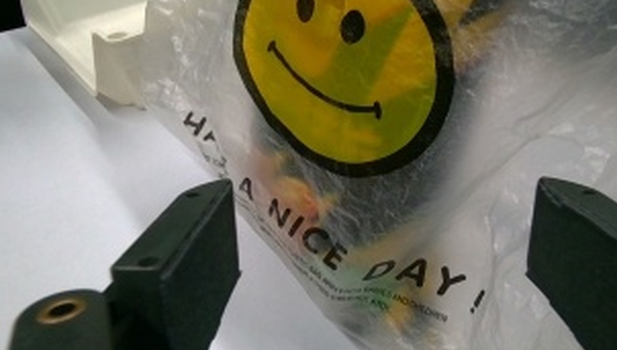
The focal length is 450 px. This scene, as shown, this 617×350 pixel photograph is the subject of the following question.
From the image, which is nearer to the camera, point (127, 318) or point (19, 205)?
point (127, 318)

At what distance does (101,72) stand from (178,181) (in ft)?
0.425

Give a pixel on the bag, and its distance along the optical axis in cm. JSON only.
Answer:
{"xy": [575, 113], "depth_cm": 14.0}

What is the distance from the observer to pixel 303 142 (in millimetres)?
196

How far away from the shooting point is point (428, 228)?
0.571ft

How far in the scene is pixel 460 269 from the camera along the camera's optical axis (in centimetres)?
17.5

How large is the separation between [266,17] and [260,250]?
157 mm

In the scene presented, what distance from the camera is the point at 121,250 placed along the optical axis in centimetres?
30.8

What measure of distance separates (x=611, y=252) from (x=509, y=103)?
0.281ft

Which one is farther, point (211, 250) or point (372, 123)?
point (372, 123)

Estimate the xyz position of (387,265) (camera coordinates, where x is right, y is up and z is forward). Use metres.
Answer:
(0.034, -0.039, 0.189)

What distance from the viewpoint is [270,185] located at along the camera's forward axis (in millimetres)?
220

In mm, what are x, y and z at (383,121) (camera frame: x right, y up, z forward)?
(29, 20, 168)

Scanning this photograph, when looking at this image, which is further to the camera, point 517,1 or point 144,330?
point 517,1

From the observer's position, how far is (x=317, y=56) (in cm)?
18.0

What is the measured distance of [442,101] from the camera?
153 millimetres

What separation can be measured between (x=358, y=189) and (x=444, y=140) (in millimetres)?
43

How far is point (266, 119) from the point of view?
210mm
